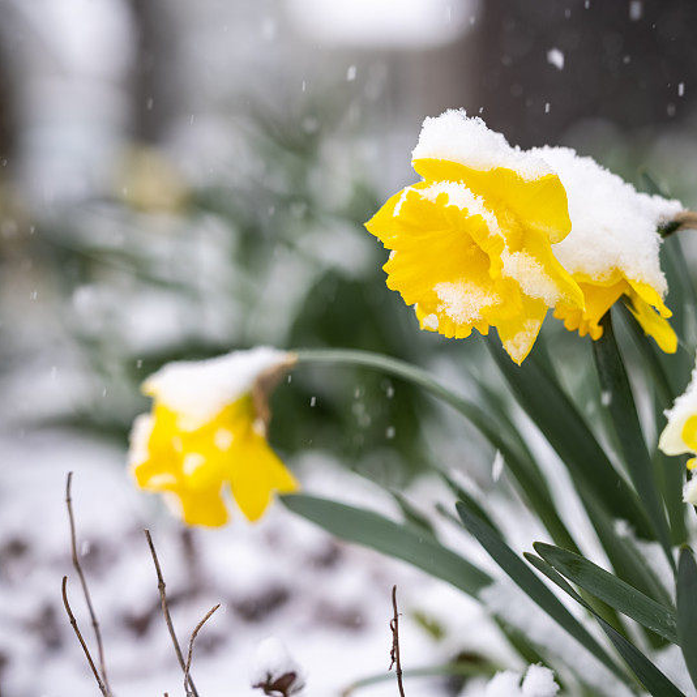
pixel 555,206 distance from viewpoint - 17.2 inches.
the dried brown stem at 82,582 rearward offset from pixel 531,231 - 2.8 inches.
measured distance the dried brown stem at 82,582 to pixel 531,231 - 9.1 inches.
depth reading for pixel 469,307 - 17.5 inches.
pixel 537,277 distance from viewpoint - 17.3 inches.
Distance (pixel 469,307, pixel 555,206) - 1.8 inches.
